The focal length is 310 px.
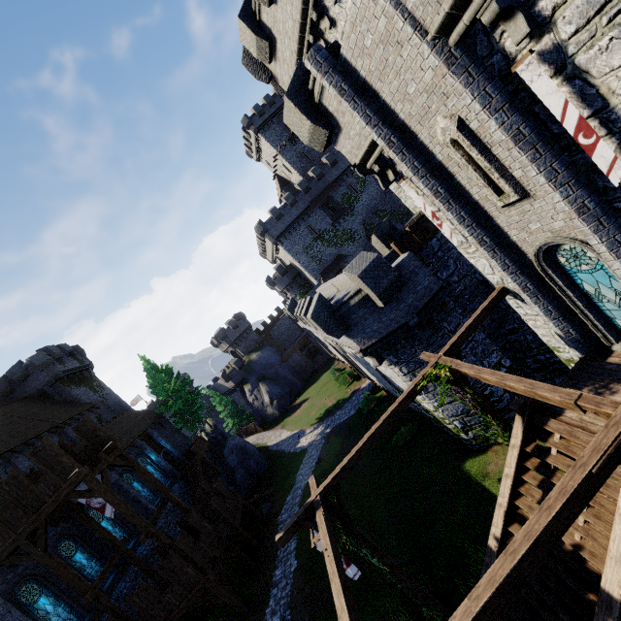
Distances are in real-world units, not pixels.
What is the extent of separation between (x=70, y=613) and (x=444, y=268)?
1036 inches

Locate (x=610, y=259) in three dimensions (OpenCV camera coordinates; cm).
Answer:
(628, -107, 649)

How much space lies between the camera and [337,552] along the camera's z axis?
7.76 meters

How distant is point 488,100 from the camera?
19.5 ft

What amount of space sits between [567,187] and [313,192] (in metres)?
44.8

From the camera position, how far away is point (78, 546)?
63.2 ft

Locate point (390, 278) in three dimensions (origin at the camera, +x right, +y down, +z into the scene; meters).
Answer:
(3.37, -1.33, 13.07)

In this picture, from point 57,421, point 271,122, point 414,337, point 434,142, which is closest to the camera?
point 434,142

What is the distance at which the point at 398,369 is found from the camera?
1602cm

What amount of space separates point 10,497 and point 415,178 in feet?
70.5

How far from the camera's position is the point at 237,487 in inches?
1368

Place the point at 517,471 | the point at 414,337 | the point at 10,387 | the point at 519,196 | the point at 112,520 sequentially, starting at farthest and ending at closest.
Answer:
the point at 10,387 > the point at 112,520 > the point at 414,337 > the point at 517,471 > the point at 519,196

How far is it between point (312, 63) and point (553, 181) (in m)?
6.83

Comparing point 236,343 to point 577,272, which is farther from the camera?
point 236,343

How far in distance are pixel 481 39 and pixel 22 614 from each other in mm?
26911

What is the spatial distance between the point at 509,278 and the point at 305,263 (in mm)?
39768

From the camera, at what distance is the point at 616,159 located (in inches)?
211

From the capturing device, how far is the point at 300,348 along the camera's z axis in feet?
181

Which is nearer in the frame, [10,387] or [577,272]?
[577,272]

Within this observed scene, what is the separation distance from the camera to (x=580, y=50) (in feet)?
16.0

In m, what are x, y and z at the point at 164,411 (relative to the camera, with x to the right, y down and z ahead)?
(-17.12, 11.89, 36.41)

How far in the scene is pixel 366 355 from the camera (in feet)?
51.5

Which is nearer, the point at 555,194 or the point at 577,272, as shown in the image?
the point at 555,194
